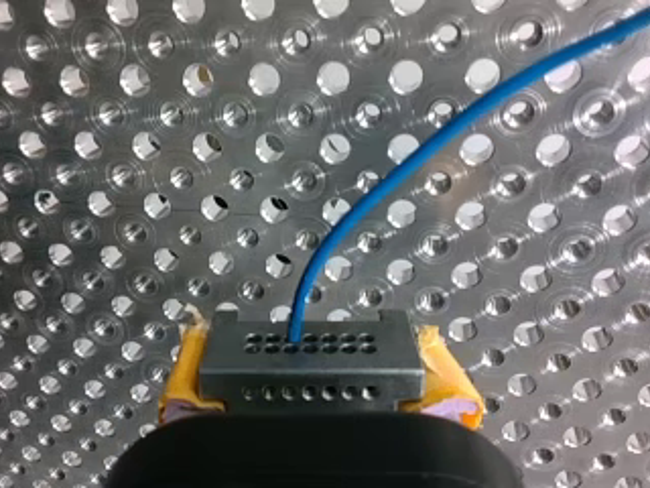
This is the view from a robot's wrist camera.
> Checking: how far is the perforated counter @ (x=19, y=204) from my camera right now (centimeters)? Format: JSON
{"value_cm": 20.9}
> Checking: how far is the spot at pixel (x=583, y=409) from my camera right now (centimeters)? Format: JSON
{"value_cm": 20.6}
> Checking: how far is the spot at pixel (x=354, y=184) from my camera right now (centimeters)? Format: JSON
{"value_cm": 18.5}
